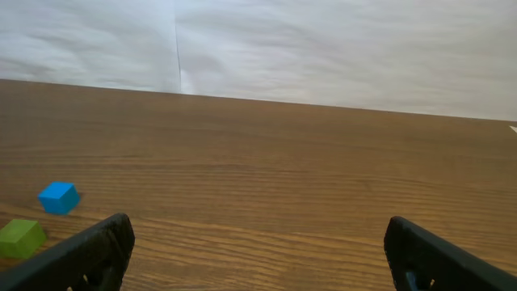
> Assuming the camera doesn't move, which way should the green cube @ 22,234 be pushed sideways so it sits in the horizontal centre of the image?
Right.
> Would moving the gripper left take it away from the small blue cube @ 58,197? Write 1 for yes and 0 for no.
0
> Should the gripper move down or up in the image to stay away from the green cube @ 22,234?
Up.
